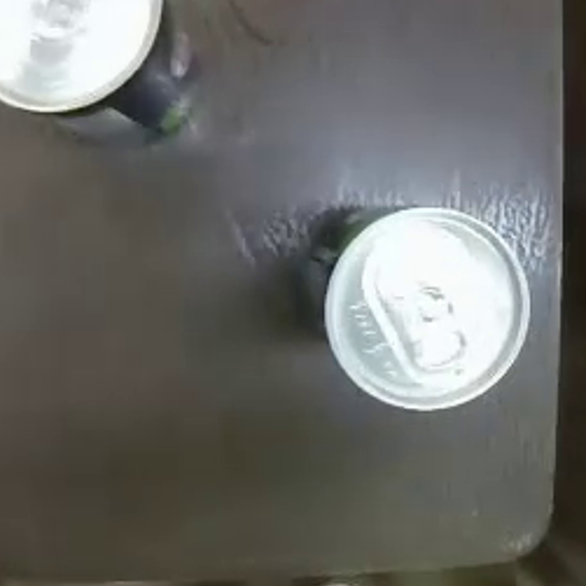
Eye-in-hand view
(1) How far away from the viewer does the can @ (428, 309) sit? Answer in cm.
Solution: 21.3 cm
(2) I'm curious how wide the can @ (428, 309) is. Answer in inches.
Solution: 2.1 in
